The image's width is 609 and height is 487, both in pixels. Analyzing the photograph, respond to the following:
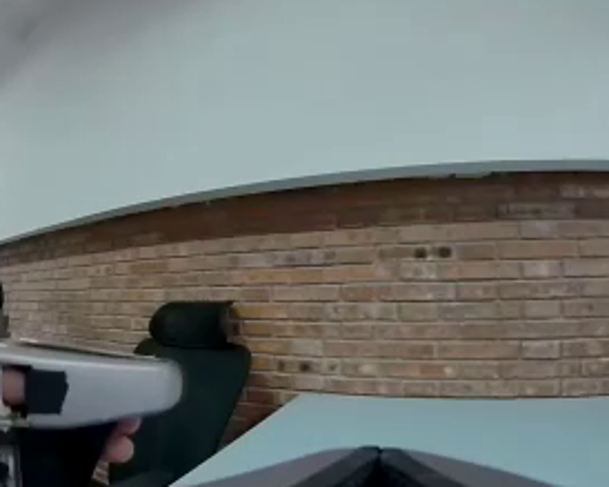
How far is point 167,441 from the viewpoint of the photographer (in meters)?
0.900

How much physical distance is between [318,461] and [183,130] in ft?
4.264

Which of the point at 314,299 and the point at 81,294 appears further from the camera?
the point at 81,294

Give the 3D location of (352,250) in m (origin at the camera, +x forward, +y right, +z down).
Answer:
(1.026, 0.145, 0.019)

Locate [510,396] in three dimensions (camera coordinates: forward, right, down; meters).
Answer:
(0.765, 0.571, 0.434)

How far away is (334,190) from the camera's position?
1075 millimetres

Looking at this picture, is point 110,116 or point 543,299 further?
point 110,116

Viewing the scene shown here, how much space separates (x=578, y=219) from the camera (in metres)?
0.746

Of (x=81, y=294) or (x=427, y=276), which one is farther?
(x=81, y=294)

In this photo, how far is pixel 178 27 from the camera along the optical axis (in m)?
1.330

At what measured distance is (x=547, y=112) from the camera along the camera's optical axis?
70.6cm

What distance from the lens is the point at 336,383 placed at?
99.4 cm

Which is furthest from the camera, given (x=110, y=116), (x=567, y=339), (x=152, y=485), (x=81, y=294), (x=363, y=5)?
(x=81, y=294)

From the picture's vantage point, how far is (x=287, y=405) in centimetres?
91.1

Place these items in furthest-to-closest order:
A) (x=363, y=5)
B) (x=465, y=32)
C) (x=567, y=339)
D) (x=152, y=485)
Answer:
(x=363, y=5) → (x=465, y=32) → (x=567, y=339) → (x=152, y=485)

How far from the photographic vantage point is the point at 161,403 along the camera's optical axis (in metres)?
0.146

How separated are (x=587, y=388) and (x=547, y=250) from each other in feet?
1.395

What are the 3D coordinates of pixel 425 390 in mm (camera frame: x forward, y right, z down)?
(874, 344, 431)

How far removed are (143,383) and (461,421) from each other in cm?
79.9

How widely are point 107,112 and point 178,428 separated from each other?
1.347 metres

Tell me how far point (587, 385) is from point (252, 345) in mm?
1079

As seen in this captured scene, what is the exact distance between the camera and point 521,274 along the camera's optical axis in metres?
0.801

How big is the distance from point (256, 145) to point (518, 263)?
864mm
